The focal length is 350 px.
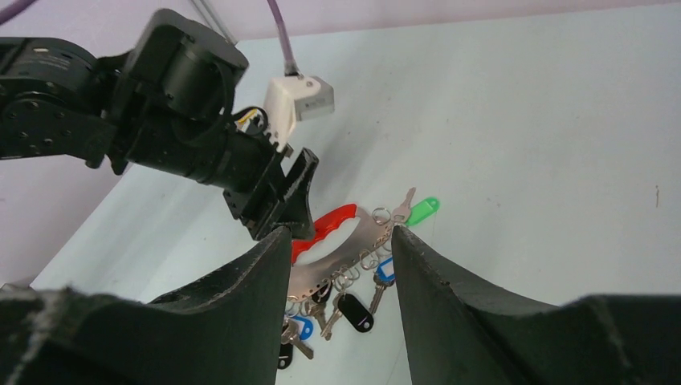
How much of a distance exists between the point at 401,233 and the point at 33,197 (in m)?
0.819

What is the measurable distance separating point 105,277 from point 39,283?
0.175 meters

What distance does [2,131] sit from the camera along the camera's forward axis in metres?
0.216

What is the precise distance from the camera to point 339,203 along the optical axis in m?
0.465

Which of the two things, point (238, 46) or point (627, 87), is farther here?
point (238, 46)

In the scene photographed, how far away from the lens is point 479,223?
37.5 cm

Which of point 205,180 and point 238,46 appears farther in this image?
point 238,46

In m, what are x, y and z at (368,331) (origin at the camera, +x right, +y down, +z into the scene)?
(0.026, 0.141, 0.353)

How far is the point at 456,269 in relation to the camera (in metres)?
0.095

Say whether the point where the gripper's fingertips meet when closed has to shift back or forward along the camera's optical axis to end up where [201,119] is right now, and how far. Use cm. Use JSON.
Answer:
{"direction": "forward", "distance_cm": 11.9}

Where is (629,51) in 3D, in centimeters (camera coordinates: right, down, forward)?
(35.9, -17.9, 42.9)

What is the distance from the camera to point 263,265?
0.322ft

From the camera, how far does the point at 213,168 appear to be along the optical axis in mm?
300

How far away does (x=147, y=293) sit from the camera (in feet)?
1.653

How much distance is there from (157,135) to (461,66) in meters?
0.444

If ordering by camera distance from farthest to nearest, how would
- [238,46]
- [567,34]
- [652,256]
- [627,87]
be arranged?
[238,46] > [567,34] > [627,87] > [652,256]

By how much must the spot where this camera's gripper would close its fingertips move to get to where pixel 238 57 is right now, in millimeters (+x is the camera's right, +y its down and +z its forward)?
(-77, -118, 105)

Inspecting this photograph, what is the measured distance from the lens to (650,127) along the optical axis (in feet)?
1.193

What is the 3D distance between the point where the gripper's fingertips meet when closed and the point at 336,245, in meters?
0.283

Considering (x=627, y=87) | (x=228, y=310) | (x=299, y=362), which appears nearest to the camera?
(x=228, y=310)

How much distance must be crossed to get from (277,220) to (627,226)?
330 millimetres

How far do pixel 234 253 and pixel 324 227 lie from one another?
14.0 cm

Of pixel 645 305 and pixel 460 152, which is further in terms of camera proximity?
pixel 460 152

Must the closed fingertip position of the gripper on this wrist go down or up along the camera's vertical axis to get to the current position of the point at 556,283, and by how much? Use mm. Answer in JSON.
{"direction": "down", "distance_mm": 65}

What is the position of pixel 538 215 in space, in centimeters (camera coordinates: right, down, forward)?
(20.2, 2.2, 35.6)

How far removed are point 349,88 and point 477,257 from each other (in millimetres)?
375

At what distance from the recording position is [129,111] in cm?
25.8
